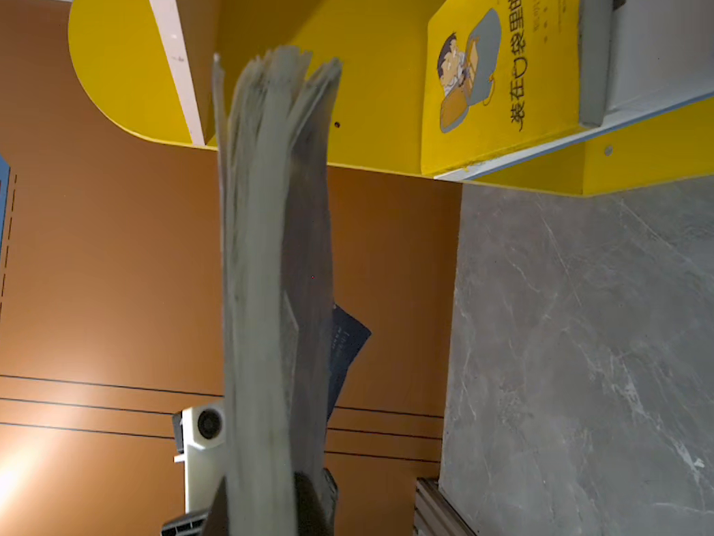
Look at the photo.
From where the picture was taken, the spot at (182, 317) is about seven hundred forty-three millimetres away.
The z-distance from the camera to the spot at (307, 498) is eighty-five millimetres.
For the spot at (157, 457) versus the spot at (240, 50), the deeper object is the spot at (157, 457).
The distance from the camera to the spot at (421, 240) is eight hundred forty-three millimetres.
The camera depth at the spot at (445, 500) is seven hundred eighty-four millimetres.
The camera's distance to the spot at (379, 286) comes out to eight hundred twenty-nine millimetres.
